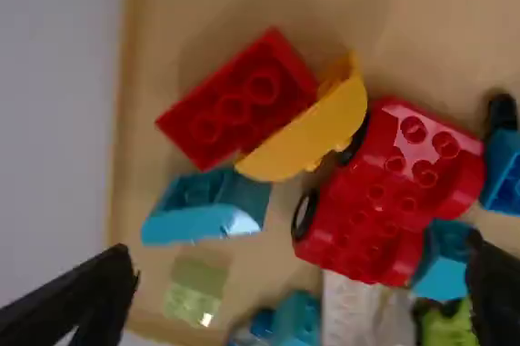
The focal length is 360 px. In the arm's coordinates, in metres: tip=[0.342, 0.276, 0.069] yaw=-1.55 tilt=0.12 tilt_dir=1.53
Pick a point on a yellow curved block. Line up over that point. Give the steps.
Yellow curved block: at (310, 125)
Where the gripper would land: (316, 157)
Gap right in the picture ≈ -0.003 m
Gap up in the picture ≈ 0.014 m
Picture right, in the arm's axes = (cos(yaw), sin(yaw)) = (cos(-1.55), sin(-1.55)) = (0.021, -1.000)
Picture up, in the arm's axes = (-sin(yaw), cos(yaw)) = (1.000, 0.021)
Move = gap right · picture right + gap up · picture up = -0.003 · (0.021, -1.000) + 0.014 · (1.000, 0.021) = (0.014, 0.003) m
Target = tip + move = (0.342, 0.276) + (0.014, 0.003) = (0.356, 0.279) m
Length of the move = √(0.014² + 0.003²) = 0.014 m
Lined up already (within 0.02 m)? 0.014 < 0.02, so yes
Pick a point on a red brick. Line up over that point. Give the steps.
Red brick: at (241, 101)
Where the gripper would land: (316, 157)
Gap right in the picture ≈ -0.032 m
Gap up in the picture ≈ 0.022 m
Picture right, in the arm's axes = (cos(yaw), sin(yaw)) = (cos(-1.55), sin(-1.55)) = (0.021, -1.000)
Picture up, in the arm's axes = (-sin(yaw), cos(yaw)) = (1.000, 0.021)
Move = gap right · picture right + gap up · picture up = -0.032 · (0.021, -1.000) + 0.022 · (1.000, 0.021) = (0.021, 0.032) m
Target = tip + move = (0.342, 0.276) + (0.021, 0.032) = (0.363, 0.308) m
Length of the move = √(0.021² + 0.032²) = 0.038 m
Lined up already (within 0.02 m)? 0.038 ≥ 0.02, so no
